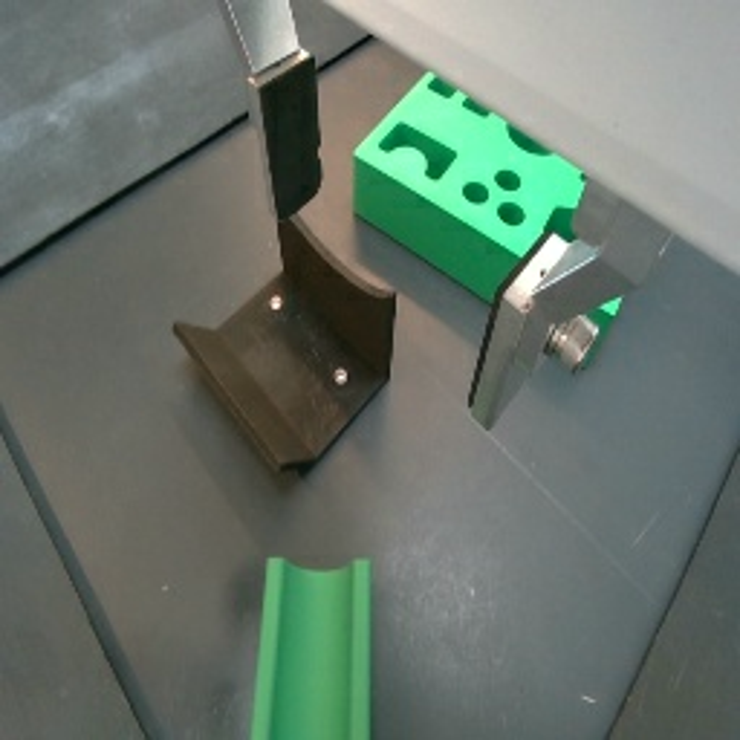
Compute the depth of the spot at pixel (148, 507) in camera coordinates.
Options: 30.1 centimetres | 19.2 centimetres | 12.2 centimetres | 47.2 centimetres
30.1 centimetres
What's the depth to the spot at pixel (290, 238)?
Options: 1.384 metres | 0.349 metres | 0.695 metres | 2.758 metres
0.349 metres
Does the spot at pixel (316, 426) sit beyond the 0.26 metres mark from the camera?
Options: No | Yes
Yes
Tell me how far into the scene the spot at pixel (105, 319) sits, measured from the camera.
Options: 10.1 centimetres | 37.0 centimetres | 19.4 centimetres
37.0 centimetres
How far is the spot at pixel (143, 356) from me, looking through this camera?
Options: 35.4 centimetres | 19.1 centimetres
35.4 centimetres
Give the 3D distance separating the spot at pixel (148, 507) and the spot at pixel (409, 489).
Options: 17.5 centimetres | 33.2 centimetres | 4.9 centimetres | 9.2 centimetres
17.5 centimetres
